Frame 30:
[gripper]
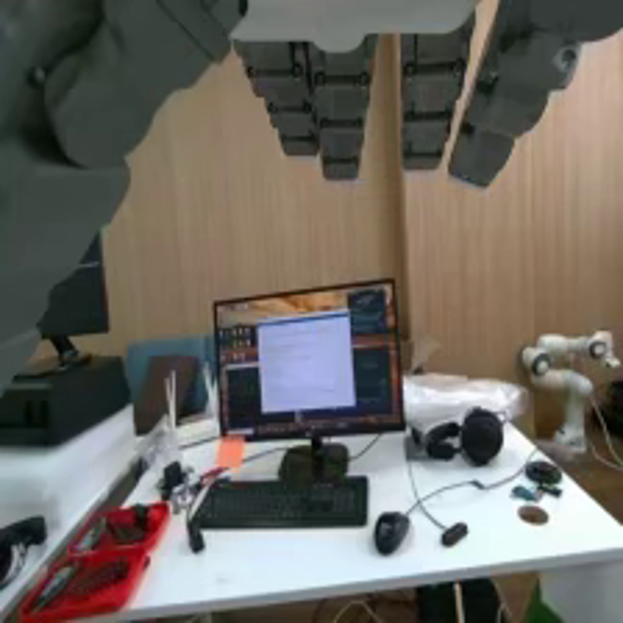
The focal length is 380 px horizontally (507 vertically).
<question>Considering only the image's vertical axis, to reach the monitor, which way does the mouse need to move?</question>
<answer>up</answer>
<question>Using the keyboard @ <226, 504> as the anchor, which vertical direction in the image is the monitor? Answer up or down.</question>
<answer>up</answer>
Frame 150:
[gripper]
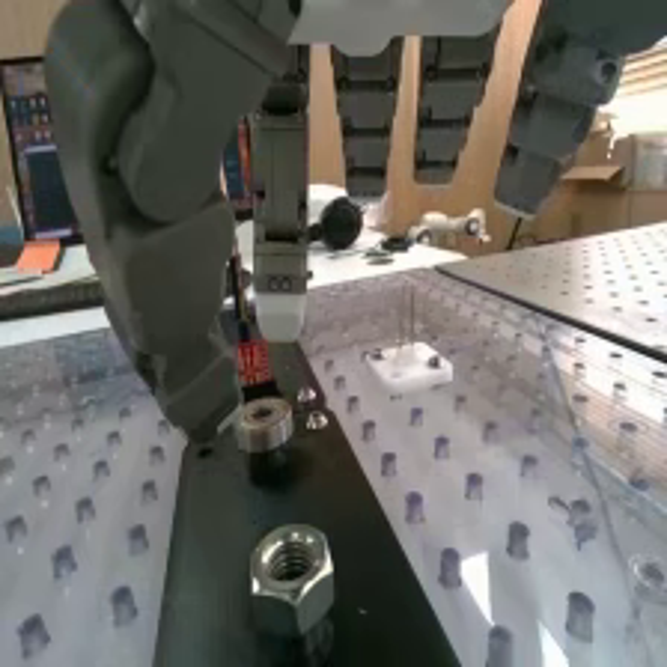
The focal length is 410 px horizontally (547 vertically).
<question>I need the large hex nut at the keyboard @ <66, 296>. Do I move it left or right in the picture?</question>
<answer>left</answer>
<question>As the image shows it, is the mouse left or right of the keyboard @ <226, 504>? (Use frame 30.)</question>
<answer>right</answer>
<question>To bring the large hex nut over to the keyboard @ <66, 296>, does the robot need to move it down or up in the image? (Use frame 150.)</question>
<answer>up</answer>
